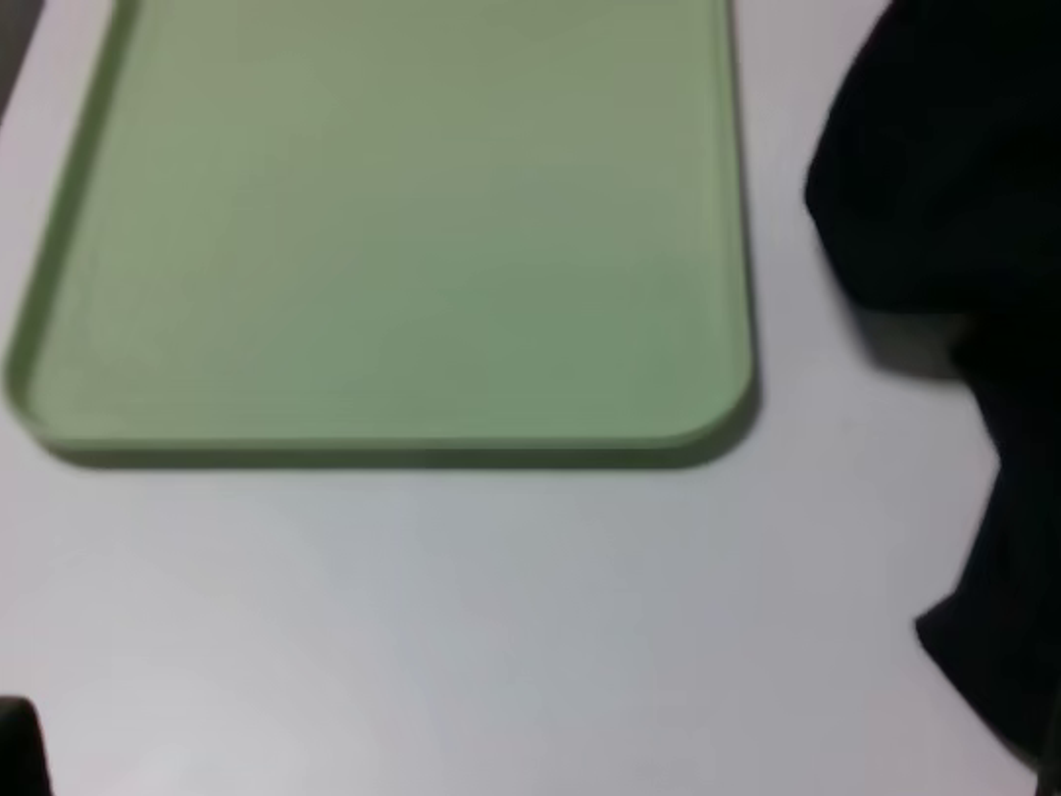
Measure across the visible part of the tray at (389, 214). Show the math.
Real size ≈ 26.8 cm
Opposite edges: (46, 233), (744, 233)
Size in pixels = 744 - 46 = 698 px
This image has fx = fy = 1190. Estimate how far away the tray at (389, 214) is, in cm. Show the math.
Distance from the camera = focal length * real size / size in pixels = 1190 * 26.8 / 698 = 45.7 cm
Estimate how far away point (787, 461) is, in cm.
40.2
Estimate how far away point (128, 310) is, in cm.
45.4
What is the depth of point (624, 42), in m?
0.513
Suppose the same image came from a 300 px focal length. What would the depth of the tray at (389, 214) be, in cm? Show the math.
Distance from the camera = focal length * real size / size in pixels = 300 * 26.8 / 698 = 11.5 cm
